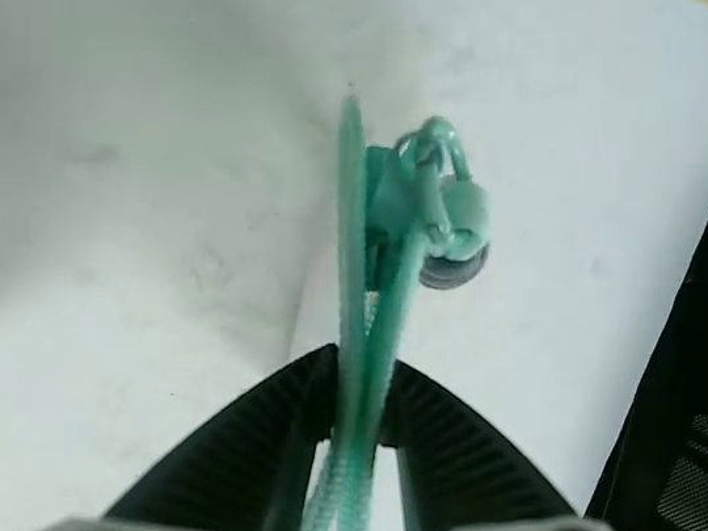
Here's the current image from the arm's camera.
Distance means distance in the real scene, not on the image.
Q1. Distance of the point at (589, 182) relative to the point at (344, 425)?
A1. ~345 mm

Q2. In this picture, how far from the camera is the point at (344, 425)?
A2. ~125 mm

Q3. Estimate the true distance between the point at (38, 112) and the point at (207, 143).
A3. ~64 mm

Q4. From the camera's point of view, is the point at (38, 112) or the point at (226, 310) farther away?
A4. the point at (226, 310)

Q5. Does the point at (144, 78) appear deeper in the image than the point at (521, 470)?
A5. yes

